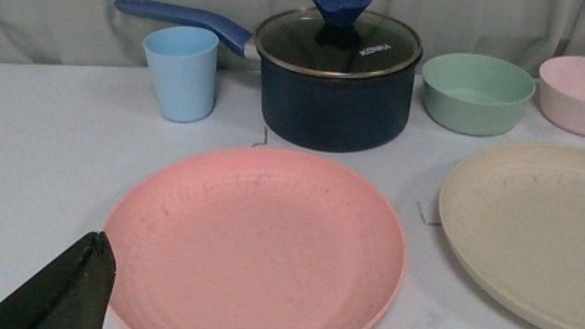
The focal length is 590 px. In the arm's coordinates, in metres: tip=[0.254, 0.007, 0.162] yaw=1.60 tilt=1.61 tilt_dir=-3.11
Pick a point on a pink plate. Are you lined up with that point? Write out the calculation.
Pink plate: at (255, 254)
Going straight down, the gripper lands: below the picture
Offset right in the picture: about -0.023 m
Offset up in the picture: about 0.278 m
Picture right, in the arm's axes = (cos(yaw), sin(yaw)) = (cos(1.60), sin(1.60)) = (-0.029, 1.000)
Picture up, in the arm's axes = (-sin(yaw), cos(yaw)) = (-1.000, -0.029)
Move = offset right * picture right + offset up * picture up = -0.023 * (-0.029, 1.000) + 0.278 * (-1.000, -0.029) = (-0.277, -0.031) m
Target = tip + move = (0.254, 0.007) + (-0.277, -0.031) = (-0.023, -0.024) m
Length of the move = sqrt((-0.277)^2 + (-0.031)^2) = 0.279 m
Lined up (within 0.02 m)? 0.279 >= 0.02, so no
